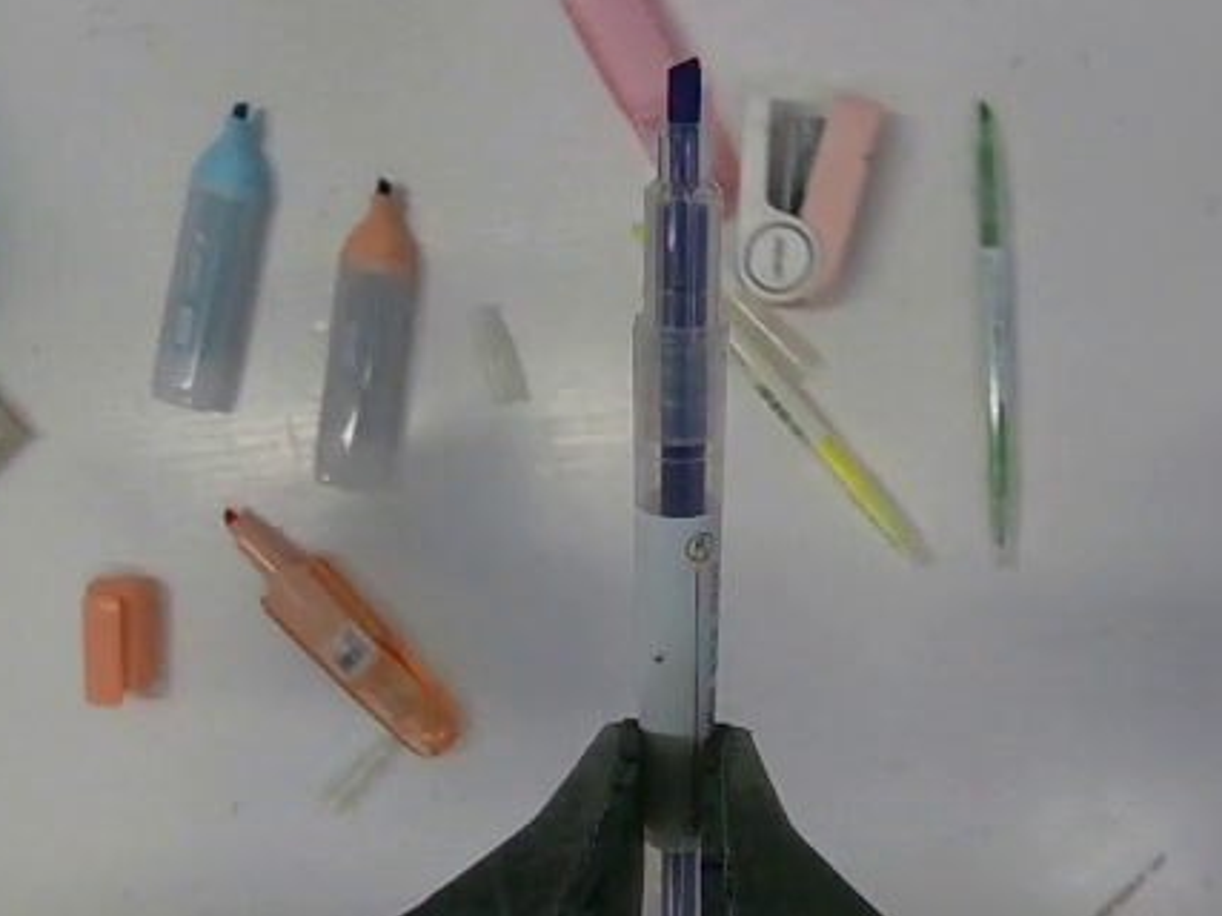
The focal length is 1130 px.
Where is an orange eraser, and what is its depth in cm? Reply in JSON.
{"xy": [118, 602], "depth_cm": 39.2}
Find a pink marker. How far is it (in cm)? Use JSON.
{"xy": [616, 10], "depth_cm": 35.1}
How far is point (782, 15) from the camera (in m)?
0.354
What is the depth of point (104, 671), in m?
0.397
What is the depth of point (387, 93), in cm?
37.2
